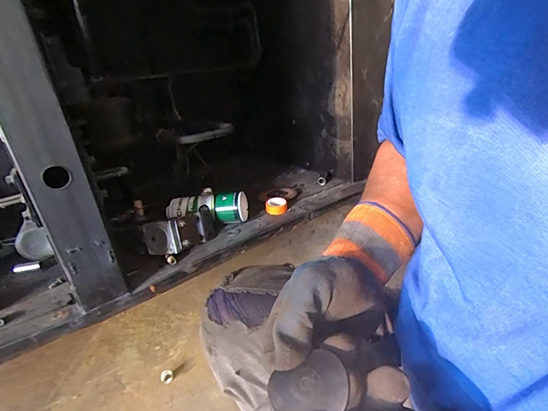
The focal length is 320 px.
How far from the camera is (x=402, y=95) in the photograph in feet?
0.839

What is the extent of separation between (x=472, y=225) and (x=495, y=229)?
0.053 feet

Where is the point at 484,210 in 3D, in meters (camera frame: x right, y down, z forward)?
(0.128, 0.003, 0.196)

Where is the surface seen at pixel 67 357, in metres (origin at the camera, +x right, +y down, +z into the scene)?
(-0.583, 0.429, 0.919)

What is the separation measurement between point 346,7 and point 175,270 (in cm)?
65.2

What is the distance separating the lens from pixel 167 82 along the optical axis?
0.841 m

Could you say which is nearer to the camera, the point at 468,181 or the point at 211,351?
the point at 468,181

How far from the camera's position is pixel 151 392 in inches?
31.12

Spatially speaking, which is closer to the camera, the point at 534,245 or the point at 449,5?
the point at 534,245

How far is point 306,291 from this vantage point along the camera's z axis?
22.8cm

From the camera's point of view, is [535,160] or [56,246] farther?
[56,246]

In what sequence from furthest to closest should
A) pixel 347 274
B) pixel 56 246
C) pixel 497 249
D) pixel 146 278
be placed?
pixel 146 278 > pixel 56 246 > pixel 347 274 > pixel 497 249

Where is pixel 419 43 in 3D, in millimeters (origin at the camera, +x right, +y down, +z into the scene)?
(102, -114, 227)

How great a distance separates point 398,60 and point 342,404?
0.243m

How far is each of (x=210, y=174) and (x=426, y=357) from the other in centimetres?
95.8

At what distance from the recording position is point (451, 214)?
0.727 feet

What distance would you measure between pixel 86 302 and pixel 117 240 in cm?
16.2

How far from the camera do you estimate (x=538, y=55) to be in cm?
14.8

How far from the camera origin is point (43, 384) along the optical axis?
847 mm

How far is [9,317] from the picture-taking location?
50.0cm

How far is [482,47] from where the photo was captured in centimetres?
17.8

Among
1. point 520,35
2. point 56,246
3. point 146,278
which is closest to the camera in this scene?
point 520,35

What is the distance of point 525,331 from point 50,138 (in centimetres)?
50.1
